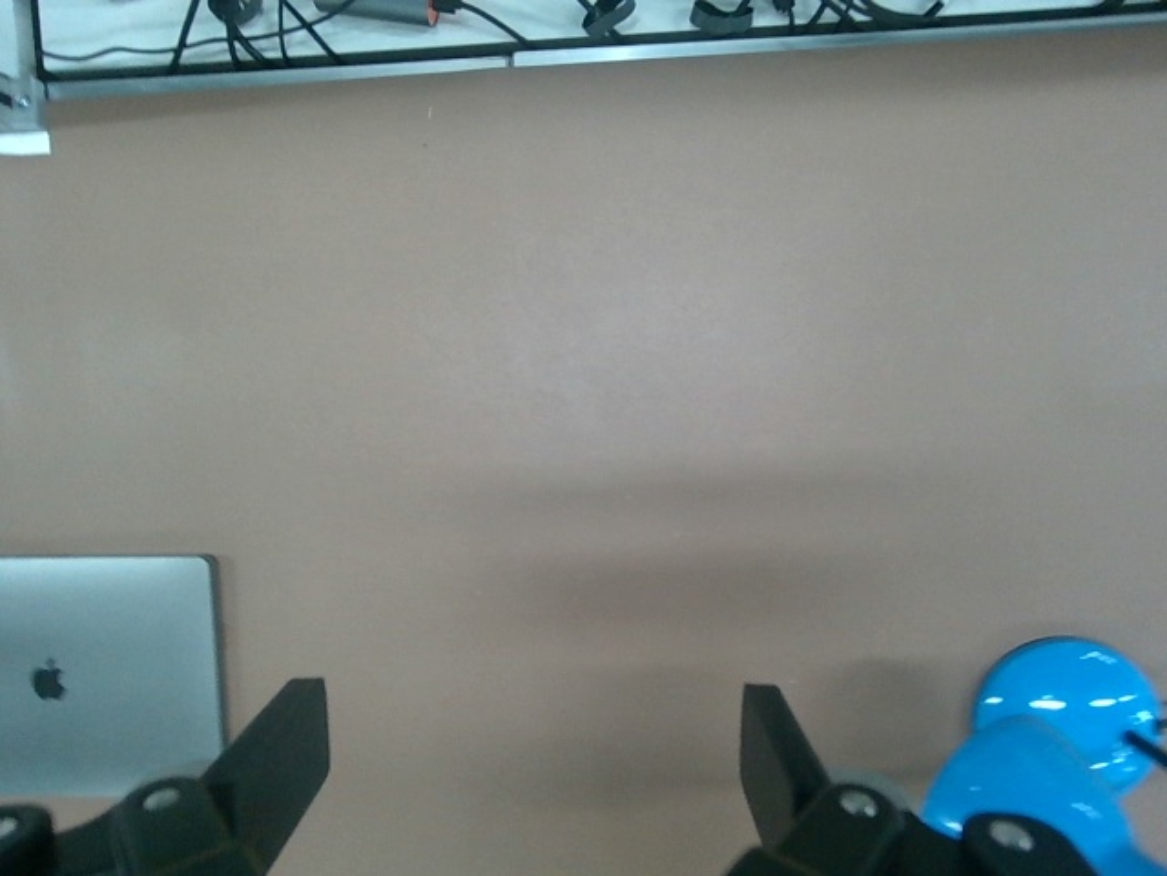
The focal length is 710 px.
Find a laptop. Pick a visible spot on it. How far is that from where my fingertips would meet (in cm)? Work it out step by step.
Where the fingertips would meet: pixel (541, 698), depth ≈ 16.4 cm
Laptop: pixel (112, 679), depth ≈ 60.3 cm
Ahead = object depth − fingertip depth = 60.3 − 16.4 = 43.9 cm
Right of the fingertips ≈ -40.0 cm
Down from the fingertips ≈ 14.7 cm
Total distance = √(ahead² + right² + down²) = √(43.9² + (-40.0)² + 14.7²) = 61.2 cm
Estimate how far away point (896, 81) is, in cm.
54.0
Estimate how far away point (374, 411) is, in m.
0.584
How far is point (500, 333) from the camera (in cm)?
57.3
